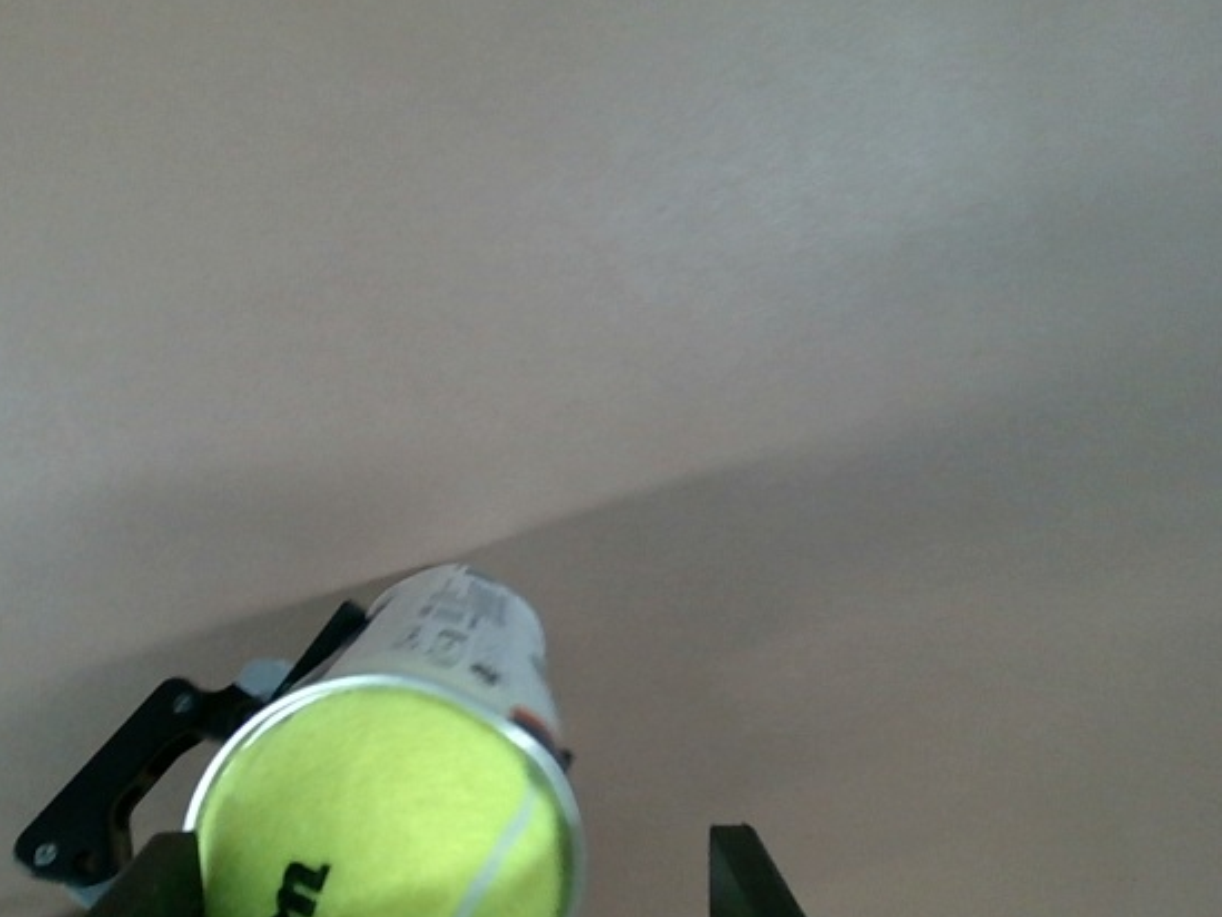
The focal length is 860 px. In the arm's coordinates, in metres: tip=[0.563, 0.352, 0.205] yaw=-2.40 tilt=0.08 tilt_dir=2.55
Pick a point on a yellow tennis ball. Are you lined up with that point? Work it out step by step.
Yellow tennis ball: at (388, 871)
Spot straight below the gripper: (458, 842)
Error right in the image ≈ -0.011 m
Error up in the image ≈ 0.006 m (as if seen from straight overhead; perspective puts the point's pixel below the landing spot)
Image right, in the arm's axes = (cos(yaw), sin(yaw)) = (cos(-2.40), sin(-2.40)) = (-0.737, -0.675)
Image up, in the arm's axes = (-sin(yaw), cos(yaw)) = (0.675, -0.737)
Move = error right × image right + error up × image up = -0.011 × (-0.737, -0.675) + 0.006 × (0.675, -0.737) = (0.012, 0.003) m
Goal = tip + move = (0.563, 0.352) + (0.012, 0.003) = (0.575, 0.355) m
Length of the move = √(0.012² + 0.003²) = 0.012 m
Lined up (within 0.02 m)? 0.012 < 0.02, so yes
